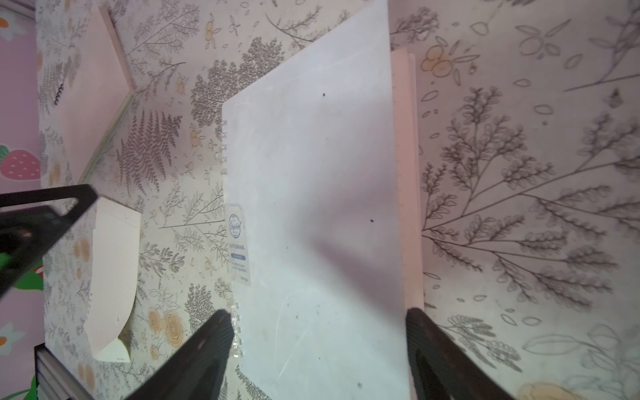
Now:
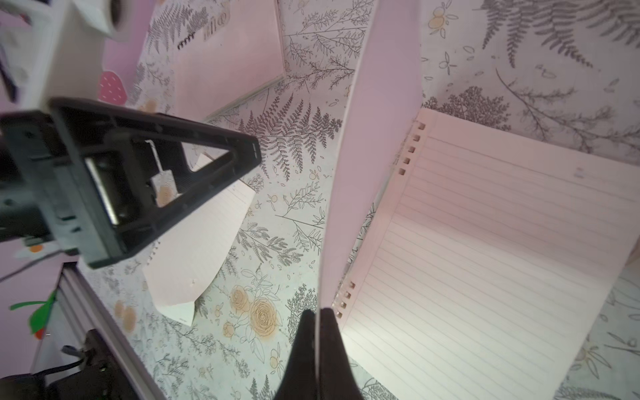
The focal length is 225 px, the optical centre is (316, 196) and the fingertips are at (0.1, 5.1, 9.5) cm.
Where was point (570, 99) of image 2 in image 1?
[319, 17]
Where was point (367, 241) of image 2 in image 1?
[221, 221]
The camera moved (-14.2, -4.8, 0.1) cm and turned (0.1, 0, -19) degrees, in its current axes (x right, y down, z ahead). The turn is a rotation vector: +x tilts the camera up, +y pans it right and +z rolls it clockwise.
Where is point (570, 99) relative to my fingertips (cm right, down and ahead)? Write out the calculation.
Same point in image 1: (319, 17)
Lens distortion: small
Corrected for the turn = (319, 17) rotated by (-0.1, 0, 19) degrees = (377, 28)
Disparity in x = 377 - 570 = -193 px
Pixels from centre = 377 - 316 = 61 px
Depth = (focal length * move right - pixels from centre * move ahead) / disparity = (225 * (-14.2) - 61 * 0.1) / (-193) = (-3195 - 6.1) / (-193) = -3201.1 / (-193) = 16.6 cm
Right of the camera: about 18.9 cm
Down from the camera: about -6.6 cm
Offset = (right, down, depth) - fingertips = (18.9, -6.6, 16.6) - (0.1, 5.1, 9.5) = (18.8, -11.7, 7.1) cm
Between the fingers? no
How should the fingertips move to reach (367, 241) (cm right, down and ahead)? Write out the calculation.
Same point in image 1: (221, 221)
Lens distortion: small
Corrected for the turn = (221, 221) rotated by (-0.1, 0, 19) degrees = (218, 189)
Disparity in x = 218 - 367 = -149 px
Pixels from centre = 218 - 316 = -98 px
Depth = (focal length * move right - pixels from centre * move ahead) / disparity = (225 * (-14.2) - (-98) * 0.1) / (-149) = (-3195 - (-9.8)) / (-149) = -3185.2 / (-149) = 21.4 cm
Right of the camera: about 4.9 cm
Down from the camera: about 4.0 cm
Offset = (right, down, depth) - fingertips = (4.9, 4.0, 21.4) - (0.1, 5.1, 9.5) = (4.8, -1.1, 11.9) cm
Between the fingers? no
